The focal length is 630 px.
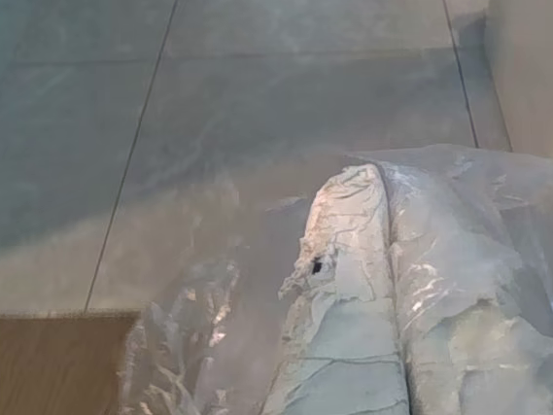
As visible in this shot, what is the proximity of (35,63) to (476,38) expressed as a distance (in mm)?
917

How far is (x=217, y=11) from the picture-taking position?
1.422 metres

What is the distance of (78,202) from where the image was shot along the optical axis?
106.1 cm

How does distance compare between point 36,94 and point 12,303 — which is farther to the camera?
point 36,94

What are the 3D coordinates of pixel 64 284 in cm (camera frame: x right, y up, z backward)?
(-31.2, -11.4, -94.8)

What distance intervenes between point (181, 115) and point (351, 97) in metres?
0.320

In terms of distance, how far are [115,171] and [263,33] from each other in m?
0.465

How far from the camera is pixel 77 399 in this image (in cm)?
82.2

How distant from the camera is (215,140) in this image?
1.130 meters

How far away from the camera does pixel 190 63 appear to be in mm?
1298

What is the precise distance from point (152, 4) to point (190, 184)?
0.601m

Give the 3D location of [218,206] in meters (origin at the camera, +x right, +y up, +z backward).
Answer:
(-0.093, 0.001, -1.023)

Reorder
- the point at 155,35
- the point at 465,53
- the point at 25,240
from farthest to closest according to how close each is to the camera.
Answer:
1. the point at 155,35
2. the point at 465,53
3. the point at 25,240

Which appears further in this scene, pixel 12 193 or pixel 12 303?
pixel 12 193

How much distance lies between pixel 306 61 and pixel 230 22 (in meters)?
0.230

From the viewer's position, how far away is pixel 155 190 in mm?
1061

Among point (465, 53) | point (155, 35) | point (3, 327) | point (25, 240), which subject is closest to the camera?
point (3, 327)

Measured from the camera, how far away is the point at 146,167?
1100 mm

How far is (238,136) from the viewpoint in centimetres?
113.2

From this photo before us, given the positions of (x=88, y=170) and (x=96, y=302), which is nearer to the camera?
(x=96, y=302)

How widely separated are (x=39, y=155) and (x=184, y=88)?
293mm

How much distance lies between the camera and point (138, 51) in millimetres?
1342

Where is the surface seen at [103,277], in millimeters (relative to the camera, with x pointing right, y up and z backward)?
(-256, -105, -949)
